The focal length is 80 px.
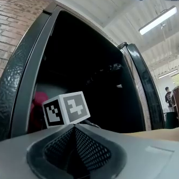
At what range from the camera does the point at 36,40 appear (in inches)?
3.24

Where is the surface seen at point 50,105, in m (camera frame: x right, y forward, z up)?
(-0.082, 0.160, -0.035)

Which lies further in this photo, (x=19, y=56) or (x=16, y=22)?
(x=16, y=22)

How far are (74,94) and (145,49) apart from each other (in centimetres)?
348.3

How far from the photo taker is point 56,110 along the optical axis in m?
0.153

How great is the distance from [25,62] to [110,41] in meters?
0.328

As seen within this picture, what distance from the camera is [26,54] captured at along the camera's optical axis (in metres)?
0.068

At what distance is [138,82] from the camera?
11.85 inches

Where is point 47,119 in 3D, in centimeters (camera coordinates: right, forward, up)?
(-9.4, 16.6, -7.1)

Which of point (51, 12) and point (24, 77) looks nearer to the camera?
point (24, 77)

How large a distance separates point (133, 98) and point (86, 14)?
2168 mm

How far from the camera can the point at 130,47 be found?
345 millimetres

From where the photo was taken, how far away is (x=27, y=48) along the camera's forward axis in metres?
0.071

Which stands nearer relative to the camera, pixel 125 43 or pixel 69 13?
pixel 69 13

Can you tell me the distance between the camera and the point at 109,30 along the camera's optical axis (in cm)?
198.2

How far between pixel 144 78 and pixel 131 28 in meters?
2.592

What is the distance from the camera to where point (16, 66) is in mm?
58
